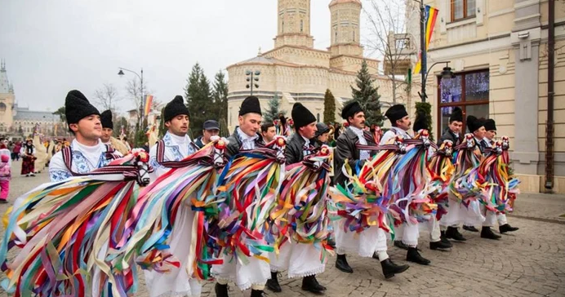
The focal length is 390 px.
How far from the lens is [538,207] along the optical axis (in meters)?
10.4

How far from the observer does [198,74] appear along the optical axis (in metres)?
69.3

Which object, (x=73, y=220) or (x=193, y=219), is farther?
(x=193, y=219)

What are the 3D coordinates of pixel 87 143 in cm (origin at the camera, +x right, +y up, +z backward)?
(-179, 5, -358)

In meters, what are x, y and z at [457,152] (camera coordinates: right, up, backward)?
(3.14, -0.07, -7.01)

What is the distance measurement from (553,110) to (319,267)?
11617mm

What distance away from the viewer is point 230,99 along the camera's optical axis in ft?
181

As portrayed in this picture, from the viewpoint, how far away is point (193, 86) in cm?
6741

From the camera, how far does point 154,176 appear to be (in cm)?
425

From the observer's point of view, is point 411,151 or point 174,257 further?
point 411,151

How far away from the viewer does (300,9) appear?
62163 millimetres

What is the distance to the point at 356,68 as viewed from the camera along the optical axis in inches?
2563

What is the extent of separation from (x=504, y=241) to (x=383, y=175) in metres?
3.49

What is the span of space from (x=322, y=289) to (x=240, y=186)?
167cm

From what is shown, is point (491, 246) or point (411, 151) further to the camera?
point (491, 246)

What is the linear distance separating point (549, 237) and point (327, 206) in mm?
4940

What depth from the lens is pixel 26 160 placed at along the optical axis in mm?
20128

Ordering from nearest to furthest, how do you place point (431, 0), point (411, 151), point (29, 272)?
1. point (29, 272)
2. point (411, 151)
3. point (431, 0)

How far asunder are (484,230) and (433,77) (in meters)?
10.0

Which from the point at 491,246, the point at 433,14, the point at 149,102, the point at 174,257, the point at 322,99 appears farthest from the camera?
the point at 322,99

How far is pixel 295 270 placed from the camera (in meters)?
4.56

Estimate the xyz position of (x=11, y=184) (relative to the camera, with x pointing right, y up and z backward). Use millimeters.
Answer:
(-11560, -1552, -16663)

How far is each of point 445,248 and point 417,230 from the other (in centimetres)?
123
